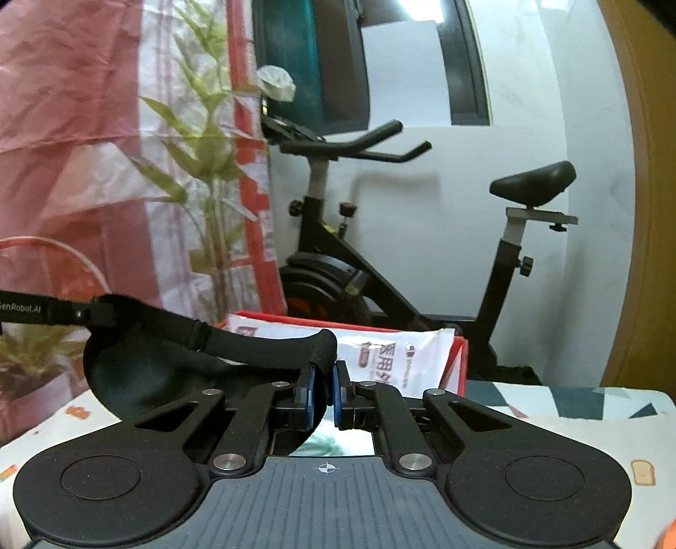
Q: what's the real distance point (386, 102) to point (438, 369)
A: approximately 47.2 in
Q: Find the difference in distance from the camera, point (523, 213) versus point (438, 369).
A: approximately 14.6 in
Q: Estimate the real-world distance between point (523, 213) and point (108, 199).
A: approximately 36.5 in
Q: Report the depth value at point (310, 190).
A: approximately 36.8 in
Q: How far is point (310, 190) away from point (211, 534)?
A: approximately 38.1 in
Q: How far is point (415, 198) beyond point (211, 534) as seen from the camera?
A: approximately 40.5 in
Q: which is nearer, point (386, 102) or point (108, 199)
A: point (108, 199)
